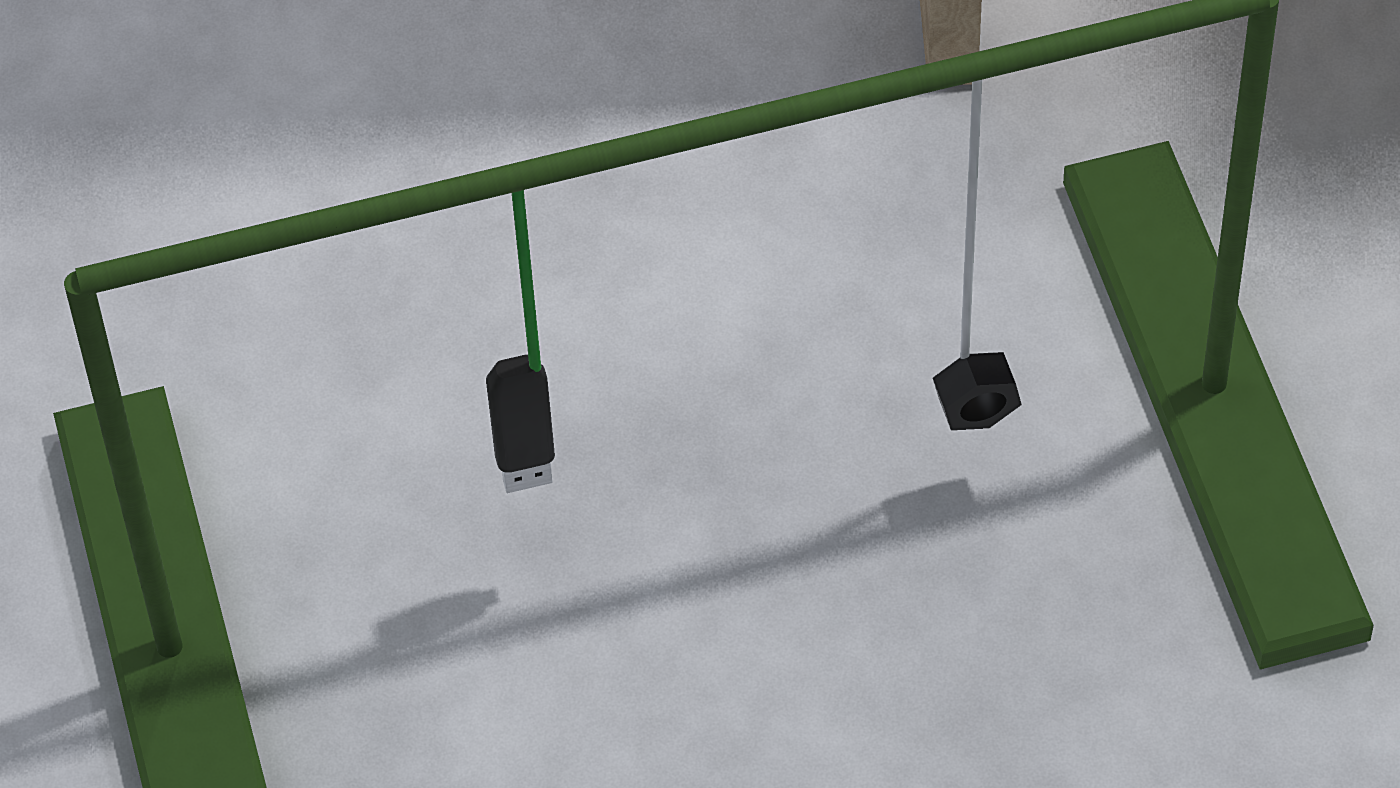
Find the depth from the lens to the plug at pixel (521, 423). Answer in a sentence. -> The camera is 108 cm from the plug at pixel (521, 423).
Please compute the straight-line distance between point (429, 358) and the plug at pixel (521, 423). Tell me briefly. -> approx 11 cm
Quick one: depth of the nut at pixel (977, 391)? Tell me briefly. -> Around 112 cm.
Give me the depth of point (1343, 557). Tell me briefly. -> Approximately 114 cm.
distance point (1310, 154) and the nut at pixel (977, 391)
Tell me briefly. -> Roughly 16 cm in a straight line.
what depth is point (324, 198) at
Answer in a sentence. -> I'd estimate 122 cm.
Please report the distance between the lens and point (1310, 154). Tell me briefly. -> Somewhere near 122 cm.
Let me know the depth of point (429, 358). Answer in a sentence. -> That's 119 cm.
